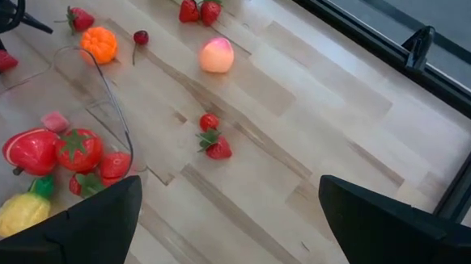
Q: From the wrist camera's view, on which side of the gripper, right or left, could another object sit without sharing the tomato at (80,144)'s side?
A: right
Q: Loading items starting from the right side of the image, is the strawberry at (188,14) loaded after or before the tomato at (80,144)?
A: before
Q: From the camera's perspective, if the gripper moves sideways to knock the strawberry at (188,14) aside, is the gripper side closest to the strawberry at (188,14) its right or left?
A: left
